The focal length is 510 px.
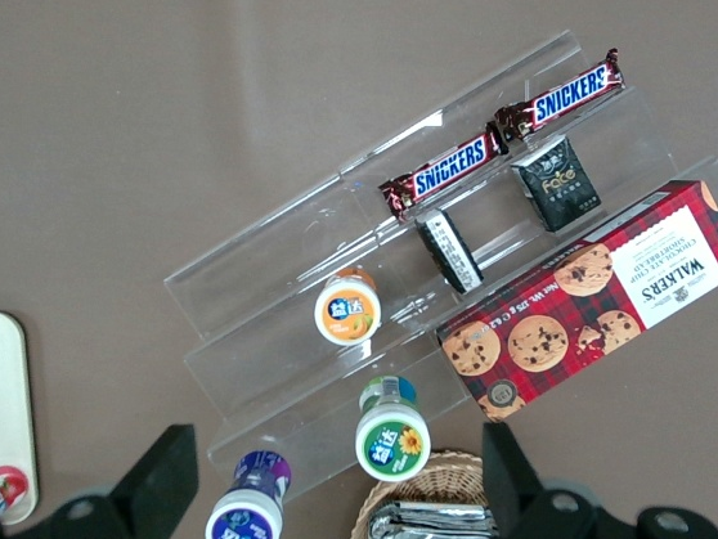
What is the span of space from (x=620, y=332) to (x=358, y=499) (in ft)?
1.26

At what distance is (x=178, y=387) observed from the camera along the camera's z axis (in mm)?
616

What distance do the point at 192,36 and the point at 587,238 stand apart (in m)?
0.46

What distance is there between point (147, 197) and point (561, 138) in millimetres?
437

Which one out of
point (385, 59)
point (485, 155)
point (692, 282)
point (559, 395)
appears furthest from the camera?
point (559, 395)

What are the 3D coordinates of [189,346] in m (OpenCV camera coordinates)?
(-0.196, 0.089, 0.604)

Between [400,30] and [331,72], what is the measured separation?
88 mm

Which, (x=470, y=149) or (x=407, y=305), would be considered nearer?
(x=470, y=149)

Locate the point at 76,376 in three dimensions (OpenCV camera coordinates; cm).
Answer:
(-32.9, 12.4, 61.6)

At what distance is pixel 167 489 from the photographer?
0.423ft

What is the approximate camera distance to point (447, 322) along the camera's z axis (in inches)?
17.35

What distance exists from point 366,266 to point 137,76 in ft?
1.07

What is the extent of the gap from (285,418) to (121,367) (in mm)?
228

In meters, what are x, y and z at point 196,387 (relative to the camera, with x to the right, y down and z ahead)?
(-0.192, 0.140, 0.616)

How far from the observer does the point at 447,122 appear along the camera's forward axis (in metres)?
0.56

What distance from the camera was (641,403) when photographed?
23.73 inches

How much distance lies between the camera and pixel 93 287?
1.957 feet

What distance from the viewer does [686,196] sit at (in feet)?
1.26

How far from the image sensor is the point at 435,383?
0.47 meters

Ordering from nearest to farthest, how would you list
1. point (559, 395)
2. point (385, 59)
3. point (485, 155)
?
point (485, 155), point (385, 59), point (559, 395)

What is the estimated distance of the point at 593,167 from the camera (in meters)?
0.56

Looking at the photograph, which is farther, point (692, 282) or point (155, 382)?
point (155, 382)
